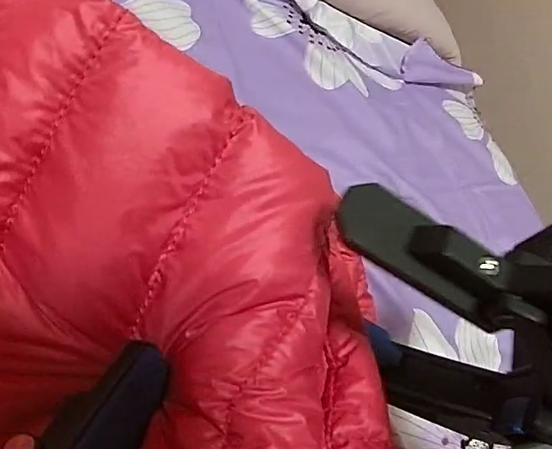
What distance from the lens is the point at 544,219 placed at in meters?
0.900

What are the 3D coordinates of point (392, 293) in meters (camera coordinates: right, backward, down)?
(0.088, -0.346, 0.053)

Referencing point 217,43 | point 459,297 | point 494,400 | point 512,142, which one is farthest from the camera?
point 512,142

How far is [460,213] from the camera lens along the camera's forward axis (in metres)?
0.455

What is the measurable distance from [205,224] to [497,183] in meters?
0.490

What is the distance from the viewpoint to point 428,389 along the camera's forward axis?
0.176 metres

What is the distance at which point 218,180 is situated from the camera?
0.137 m

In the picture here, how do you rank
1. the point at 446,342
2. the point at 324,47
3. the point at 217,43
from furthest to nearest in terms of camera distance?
the point at 324,47
the point at 217,43
the point at 446,342

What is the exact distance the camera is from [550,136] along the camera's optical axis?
0.883 metres

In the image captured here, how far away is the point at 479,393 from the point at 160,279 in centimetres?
13.0

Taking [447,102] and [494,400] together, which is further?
[447,102]

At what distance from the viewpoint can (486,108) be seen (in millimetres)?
1020

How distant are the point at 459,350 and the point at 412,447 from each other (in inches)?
4.17

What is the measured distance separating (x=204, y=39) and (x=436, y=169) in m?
0.271

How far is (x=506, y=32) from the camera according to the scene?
961 millimetres

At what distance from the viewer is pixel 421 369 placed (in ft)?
0.585

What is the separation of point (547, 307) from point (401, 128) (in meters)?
0.405

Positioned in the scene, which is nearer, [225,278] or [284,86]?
[225,278]

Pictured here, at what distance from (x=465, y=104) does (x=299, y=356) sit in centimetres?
59.2

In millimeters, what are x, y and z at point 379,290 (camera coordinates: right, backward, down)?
(76, -339, 49)

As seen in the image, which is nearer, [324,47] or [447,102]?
[324,47]

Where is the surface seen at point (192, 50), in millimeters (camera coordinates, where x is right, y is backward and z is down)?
(-77, -383, -148)

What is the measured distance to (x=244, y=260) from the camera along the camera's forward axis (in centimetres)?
13.0
